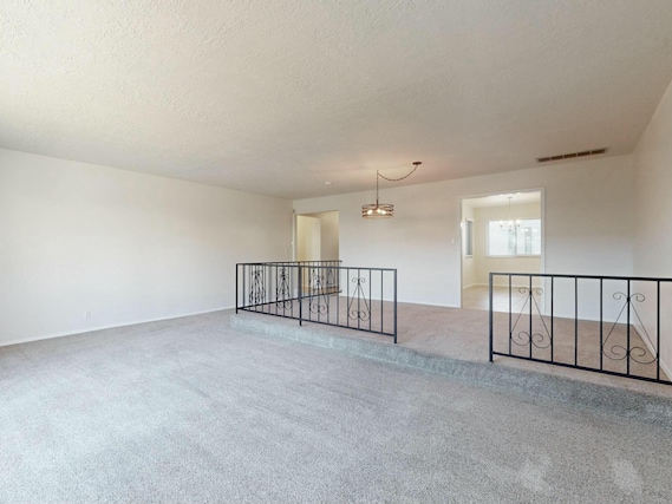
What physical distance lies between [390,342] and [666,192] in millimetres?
2979

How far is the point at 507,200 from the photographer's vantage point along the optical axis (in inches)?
336

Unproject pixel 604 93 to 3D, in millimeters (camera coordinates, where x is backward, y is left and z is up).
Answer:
(-2799, -2394, 1411)

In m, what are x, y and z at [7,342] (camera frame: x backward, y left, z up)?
(-4.41, 4.49, -1.25)

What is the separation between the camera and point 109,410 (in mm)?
2616

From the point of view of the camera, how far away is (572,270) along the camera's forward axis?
4987 millimetres

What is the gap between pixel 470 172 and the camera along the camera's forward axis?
5553 mm

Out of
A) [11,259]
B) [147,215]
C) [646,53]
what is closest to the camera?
[646,53]

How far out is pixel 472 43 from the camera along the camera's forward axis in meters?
2.13

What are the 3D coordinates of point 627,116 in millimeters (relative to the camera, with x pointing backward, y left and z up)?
(-3263, -3039, 1413)

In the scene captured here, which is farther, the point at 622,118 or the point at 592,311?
the point at 592,311

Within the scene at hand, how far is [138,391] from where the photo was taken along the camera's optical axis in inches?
116

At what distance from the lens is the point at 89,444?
2154 mm

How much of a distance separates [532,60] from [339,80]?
1.44 m

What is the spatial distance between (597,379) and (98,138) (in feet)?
19.1

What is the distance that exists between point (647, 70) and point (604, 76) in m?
0.29

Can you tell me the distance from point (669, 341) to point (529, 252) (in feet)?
23.3

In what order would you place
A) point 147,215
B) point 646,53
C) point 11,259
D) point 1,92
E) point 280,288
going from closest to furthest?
point 646,53, point 1,92, point 11,259, point 147,215, point 280,288

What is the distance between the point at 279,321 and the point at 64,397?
2.54 metres

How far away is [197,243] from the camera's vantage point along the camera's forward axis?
257 inches

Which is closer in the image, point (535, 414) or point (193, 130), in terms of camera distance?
point (535, 414)

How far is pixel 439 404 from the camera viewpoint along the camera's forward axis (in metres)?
2.65
